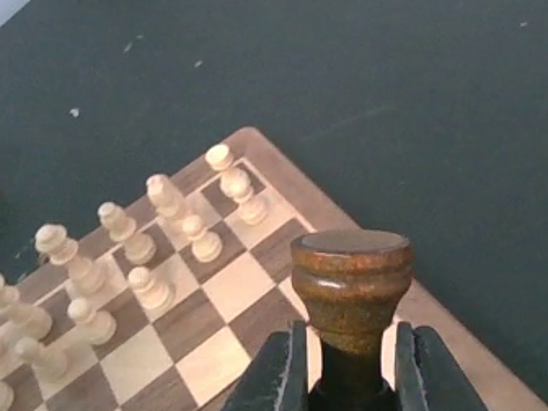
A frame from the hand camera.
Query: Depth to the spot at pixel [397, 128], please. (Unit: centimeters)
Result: 39.9 cm
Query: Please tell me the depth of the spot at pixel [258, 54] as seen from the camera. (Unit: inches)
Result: 19.4 in
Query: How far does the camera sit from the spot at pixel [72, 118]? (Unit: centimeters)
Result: 51.8 cm
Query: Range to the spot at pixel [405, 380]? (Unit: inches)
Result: 3.0 in
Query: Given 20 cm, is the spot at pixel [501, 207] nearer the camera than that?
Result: no
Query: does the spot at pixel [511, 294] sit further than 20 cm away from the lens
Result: yes
